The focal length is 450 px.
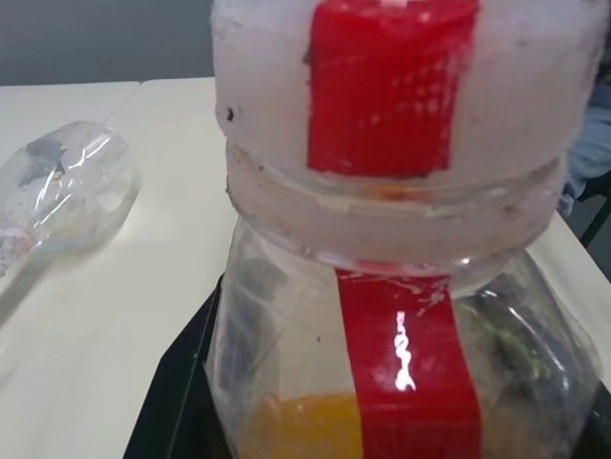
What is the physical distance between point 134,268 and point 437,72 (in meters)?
0.254

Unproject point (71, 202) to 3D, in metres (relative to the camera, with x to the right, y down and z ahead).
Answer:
(-0.145, -0.017, 0.281)

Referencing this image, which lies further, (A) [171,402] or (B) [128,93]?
(B) [128,93]

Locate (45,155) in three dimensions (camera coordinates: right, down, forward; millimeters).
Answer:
(-161, -46, 280)

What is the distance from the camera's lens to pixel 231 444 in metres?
0.064

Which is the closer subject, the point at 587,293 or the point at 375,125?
the point at 375,125

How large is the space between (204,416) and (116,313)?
0.213 m

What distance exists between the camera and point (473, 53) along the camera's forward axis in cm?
6.6

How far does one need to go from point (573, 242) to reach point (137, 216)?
0.297m

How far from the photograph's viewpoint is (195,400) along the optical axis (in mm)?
63

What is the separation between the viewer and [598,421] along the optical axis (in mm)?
62

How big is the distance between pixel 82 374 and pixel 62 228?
100mm

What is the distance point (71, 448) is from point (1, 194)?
0.519 ft

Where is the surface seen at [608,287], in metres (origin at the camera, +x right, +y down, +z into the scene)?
(0.175, 0.034, 0.256)

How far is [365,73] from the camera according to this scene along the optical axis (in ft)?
0.221

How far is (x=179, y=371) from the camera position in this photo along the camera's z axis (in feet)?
0.218

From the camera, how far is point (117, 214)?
0.315 m

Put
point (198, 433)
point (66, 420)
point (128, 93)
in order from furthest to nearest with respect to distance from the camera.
point (128, 93), point (66, 420), point (198, 433)

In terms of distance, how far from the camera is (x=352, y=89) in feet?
0.226

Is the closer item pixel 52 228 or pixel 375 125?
pixel 375 125

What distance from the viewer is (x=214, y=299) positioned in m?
0.073

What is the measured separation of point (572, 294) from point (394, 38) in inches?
9.54

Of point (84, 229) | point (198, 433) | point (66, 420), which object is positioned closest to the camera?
point (198, 433)
